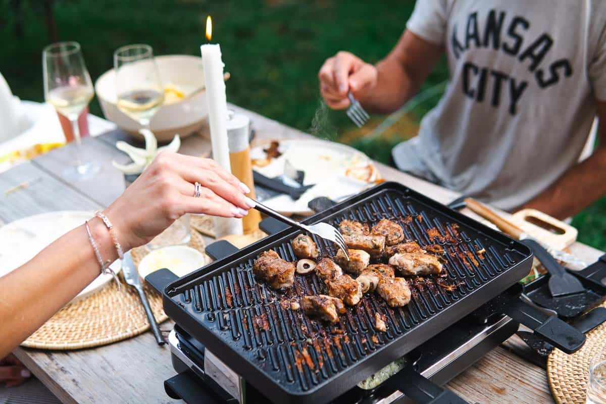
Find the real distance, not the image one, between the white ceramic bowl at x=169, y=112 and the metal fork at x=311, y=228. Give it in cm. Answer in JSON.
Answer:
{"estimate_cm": 46.9}
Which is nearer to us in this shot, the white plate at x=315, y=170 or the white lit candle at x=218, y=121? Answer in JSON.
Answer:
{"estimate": "white lit candle"}
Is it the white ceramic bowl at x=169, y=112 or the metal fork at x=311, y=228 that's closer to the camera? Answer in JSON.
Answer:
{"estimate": "metal fork"}
